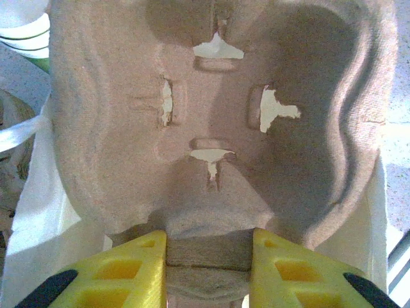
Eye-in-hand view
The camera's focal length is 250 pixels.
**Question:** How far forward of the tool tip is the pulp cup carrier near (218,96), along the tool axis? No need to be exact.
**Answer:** Approx. 5 cm.

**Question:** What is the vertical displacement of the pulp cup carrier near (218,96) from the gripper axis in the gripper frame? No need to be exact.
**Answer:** 4 cm up.

